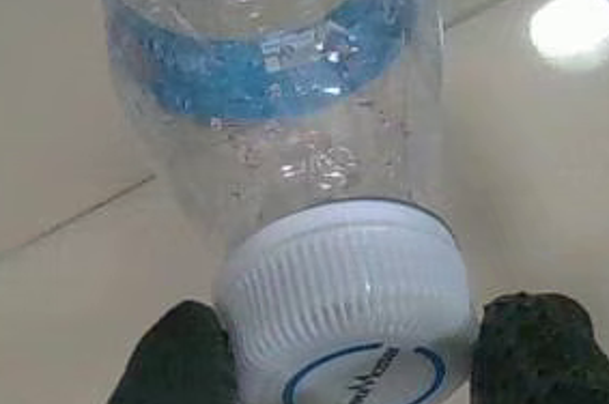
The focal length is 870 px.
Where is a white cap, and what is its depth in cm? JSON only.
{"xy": [345, 301], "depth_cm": 8.9}
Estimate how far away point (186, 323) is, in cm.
9.4
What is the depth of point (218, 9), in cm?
11.4
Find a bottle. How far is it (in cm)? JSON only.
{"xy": [272, 11], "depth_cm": 11.2}
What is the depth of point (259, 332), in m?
0.09
